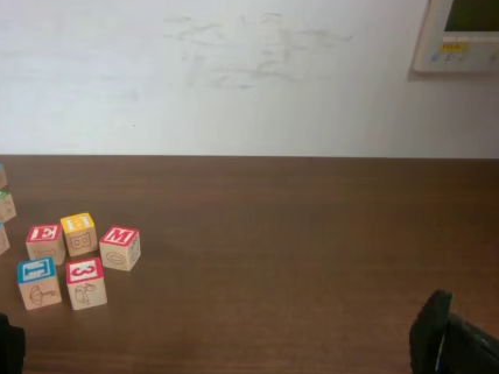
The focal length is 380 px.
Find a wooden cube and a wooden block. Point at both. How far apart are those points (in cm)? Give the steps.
Wooden cube: pixel (39, 286), depth ≈ 32.3 cm
Wooden block: pixel (121, 241), depth ≈ 36.7 cm
Offset across the image ≈ 7.1 cm
Depth offset = 36.7 − 32.3 = 4.4 cm
Straight-line distance = √(offset across the image² + depth offset²) = √(7.1² + 4.4²) = 8.4 cm
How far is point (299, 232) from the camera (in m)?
0.437
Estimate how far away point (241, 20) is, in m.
0.530
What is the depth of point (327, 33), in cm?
53.8
